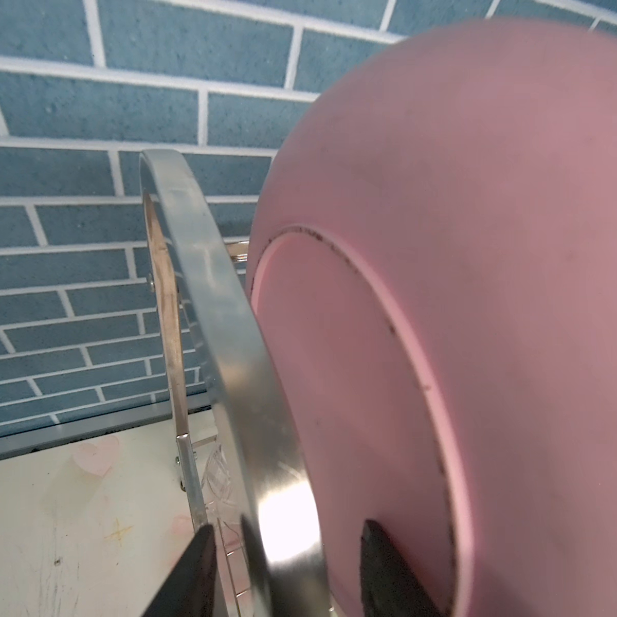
Which ways, and how much each, should the gripper shift so its fingertips land on the pink plate at column 554, row 268? Reply in plain English.
About 0.04 metres right, 0.07 metres up and 0.01 metres back.
